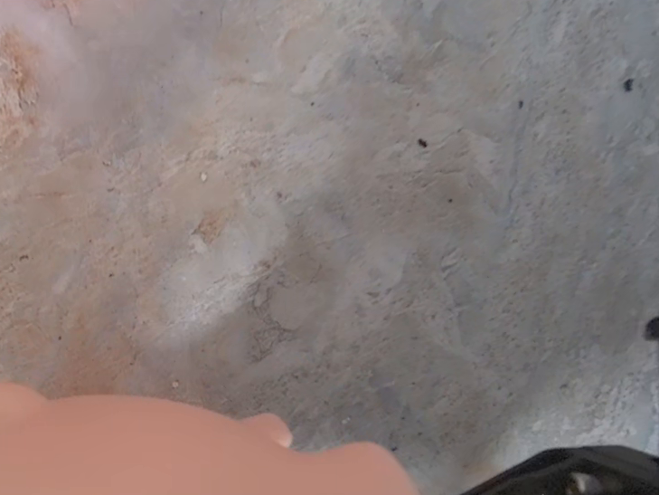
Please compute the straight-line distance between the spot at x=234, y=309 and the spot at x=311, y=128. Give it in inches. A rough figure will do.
My estimate is 2 in.
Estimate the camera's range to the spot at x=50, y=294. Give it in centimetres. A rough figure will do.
Roughly 14 cm from the viewpoint.
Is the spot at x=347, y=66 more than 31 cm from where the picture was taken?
No
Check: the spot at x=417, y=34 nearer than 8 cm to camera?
No
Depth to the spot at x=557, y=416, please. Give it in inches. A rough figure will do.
Depth: 9 in.
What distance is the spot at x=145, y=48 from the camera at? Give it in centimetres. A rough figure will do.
Maybe 15 cm.
